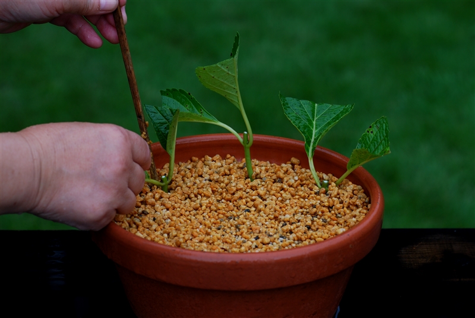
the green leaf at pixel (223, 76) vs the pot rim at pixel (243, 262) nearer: the pot rim
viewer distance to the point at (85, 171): 646 mm
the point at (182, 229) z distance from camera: 706 mm
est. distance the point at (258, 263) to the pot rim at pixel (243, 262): 12 mm
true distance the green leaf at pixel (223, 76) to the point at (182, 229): 155 mm
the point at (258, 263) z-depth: 626 mm
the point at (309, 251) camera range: 636 mm
